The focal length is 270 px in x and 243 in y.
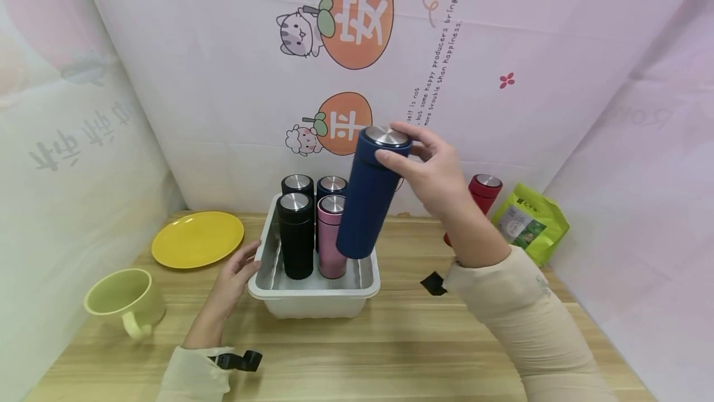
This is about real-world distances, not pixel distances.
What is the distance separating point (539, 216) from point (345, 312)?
1.642 feet

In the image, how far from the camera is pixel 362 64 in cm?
50.1

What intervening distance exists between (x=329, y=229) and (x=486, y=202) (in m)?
0.36

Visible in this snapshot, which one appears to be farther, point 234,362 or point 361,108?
point 361,108

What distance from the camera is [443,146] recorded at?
284 millimetres

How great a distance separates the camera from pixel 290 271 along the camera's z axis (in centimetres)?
58.2

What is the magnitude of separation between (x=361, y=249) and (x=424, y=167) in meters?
0.19

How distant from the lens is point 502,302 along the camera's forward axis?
0.27 meters

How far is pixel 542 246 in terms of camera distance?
61.7 cm

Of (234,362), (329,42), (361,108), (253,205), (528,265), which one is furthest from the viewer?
(253,205)

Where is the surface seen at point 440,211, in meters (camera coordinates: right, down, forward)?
(0.094, 0.013, 0.279)

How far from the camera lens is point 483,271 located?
27.3cm

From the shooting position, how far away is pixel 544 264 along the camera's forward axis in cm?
68.4

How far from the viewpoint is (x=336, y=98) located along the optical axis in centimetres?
55.3

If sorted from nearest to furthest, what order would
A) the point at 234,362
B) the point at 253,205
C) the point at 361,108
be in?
the point at 234,362 < the point at 361,108 < the point at 253,205

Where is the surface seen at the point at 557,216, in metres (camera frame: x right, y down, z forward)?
(0.452, 0.039, 0.578)

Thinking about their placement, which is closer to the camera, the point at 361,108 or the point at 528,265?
the point at 528,265

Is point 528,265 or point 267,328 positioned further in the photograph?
point 267,328

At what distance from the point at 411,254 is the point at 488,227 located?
1.461ft

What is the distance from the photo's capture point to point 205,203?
74.7 cm

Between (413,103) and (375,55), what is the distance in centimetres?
12.9

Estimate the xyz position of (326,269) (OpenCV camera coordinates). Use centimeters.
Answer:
(-5.3, 17.0, 58.6)

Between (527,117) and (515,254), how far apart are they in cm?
46.7
